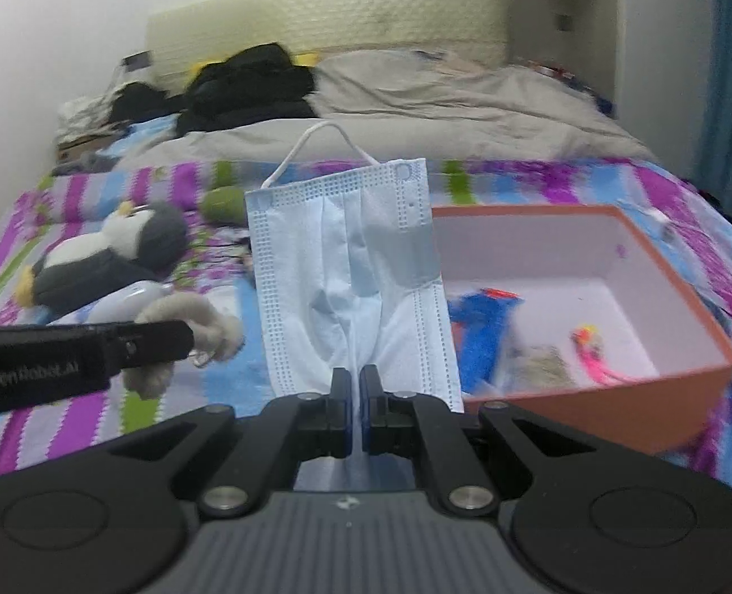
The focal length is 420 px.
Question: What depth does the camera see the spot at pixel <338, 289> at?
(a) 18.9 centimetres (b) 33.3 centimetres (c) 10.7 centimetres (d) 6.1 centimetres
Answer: (a) 18.9 centimetres

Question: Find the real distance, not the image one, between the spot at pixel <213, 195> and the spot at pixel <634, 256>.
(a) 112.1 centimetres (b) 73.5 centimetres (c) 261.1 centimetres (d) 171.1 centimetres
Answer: (b) 73.5 centimetres

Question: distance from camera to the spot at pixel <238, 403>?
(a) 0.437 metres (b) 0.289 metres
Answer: (a) 0.437 metres

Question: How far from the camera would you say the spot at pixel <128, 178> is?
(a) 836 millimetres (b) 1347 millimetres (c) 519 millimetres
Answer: (a) 836 millimetres

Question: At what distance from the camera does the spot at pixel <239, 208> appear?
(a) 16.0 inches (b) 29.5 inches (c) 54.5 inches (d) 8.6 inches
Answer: (b) 29.5 inches

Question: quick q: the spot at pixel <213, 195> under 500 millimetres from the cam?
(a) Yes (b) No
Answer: (b) No

